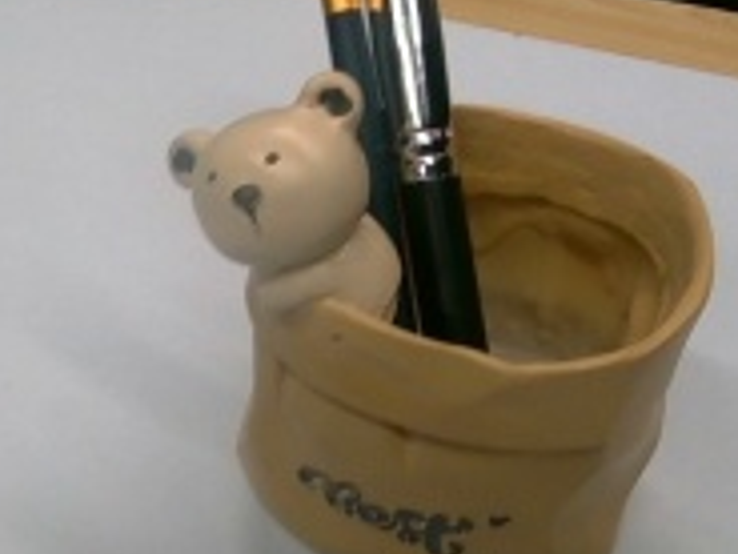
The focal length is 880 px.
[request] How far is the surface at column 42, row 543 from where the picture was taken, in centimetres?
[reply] 19.2 centimetres
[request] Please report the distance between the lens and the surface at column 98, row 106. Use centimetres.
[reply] 33.1 centimetres
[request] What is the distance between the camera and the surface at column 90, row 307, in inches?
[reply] 9.8 inches
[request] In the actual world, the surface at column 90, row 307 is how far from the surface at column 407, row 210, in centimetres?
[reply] 12.3 centimetres
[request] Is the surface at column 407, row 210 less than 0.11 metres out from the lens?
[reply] nope
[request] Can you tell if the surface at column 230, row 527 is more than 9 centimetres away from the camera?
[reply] yep
